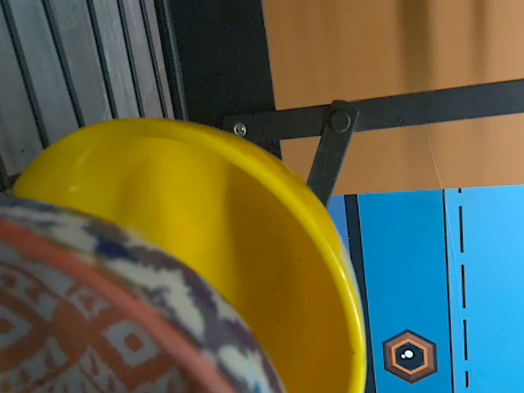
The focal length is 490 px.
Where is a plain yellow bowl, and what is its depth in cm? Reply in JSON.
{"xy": [198, 174], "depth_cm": 13.5}
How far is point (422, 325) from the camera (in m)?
0.396
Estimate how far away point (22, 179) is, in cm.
13.6
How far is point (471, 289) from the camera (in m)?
0.377
